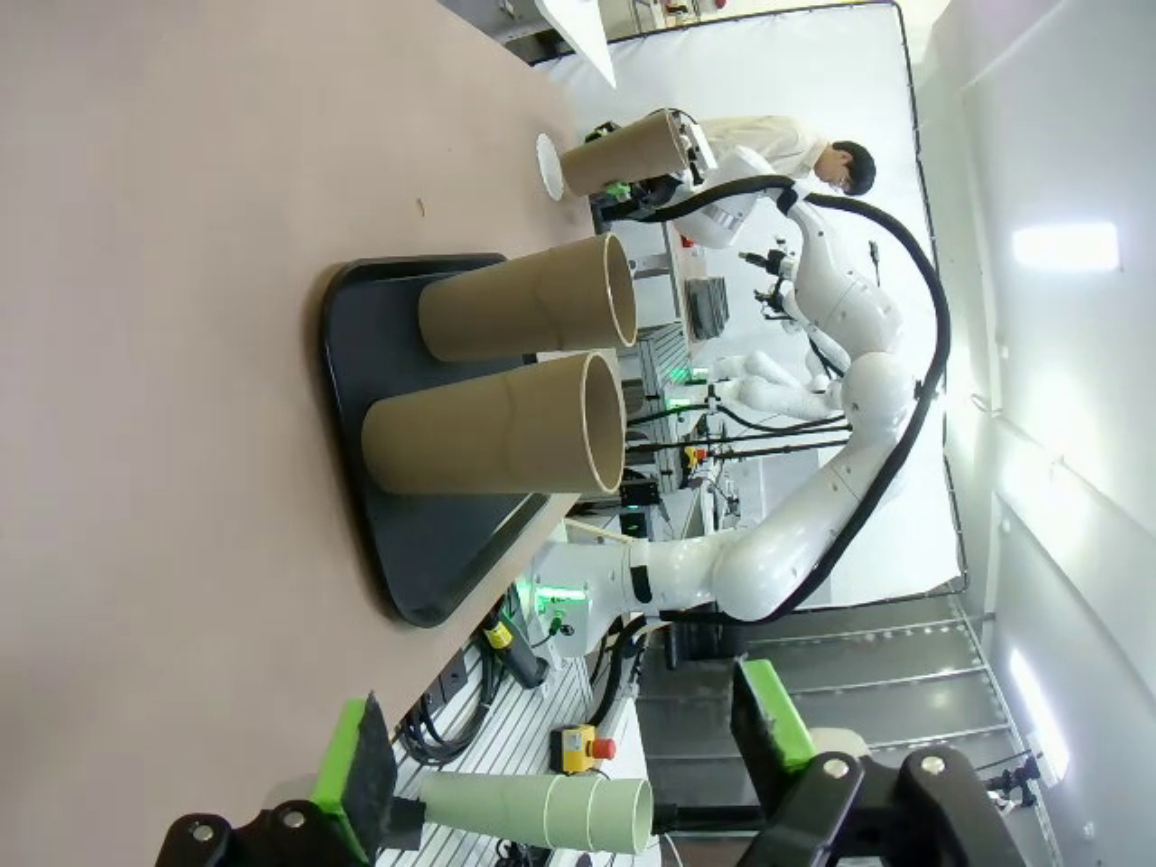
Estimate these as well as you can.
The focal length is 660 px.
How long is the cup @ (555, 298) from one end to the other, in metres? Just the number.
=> 0.168
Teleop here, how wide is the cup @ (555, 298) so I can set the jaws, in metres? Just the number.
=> 0.072
